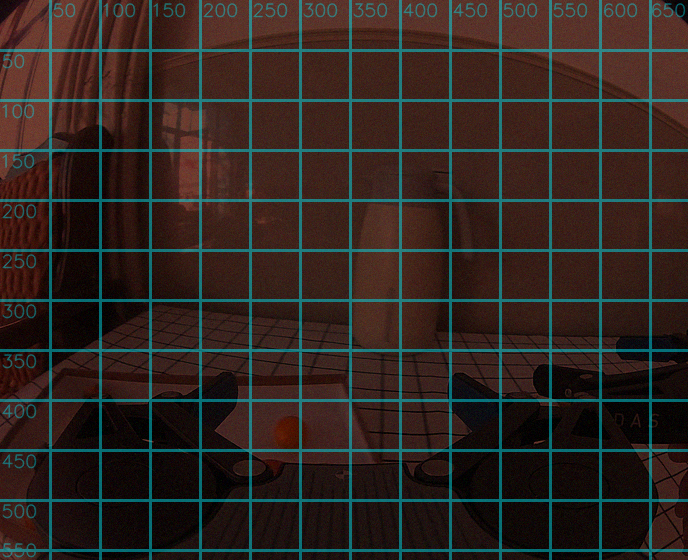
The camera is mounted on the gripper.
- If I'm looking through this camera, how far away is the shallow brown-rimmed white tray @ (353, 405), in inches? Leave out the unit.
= 11.1
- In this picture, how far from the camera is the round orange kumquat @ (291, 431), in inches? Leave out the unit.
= 10.3
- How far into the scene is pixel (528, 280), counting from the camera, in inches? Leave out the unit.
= 21.6
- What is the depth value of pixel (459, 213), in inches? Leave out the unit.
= 16.6
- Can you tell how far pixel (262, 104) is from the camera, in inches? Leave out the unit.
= 20.4
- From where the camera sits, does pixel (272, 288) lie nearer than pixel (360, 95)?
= No.
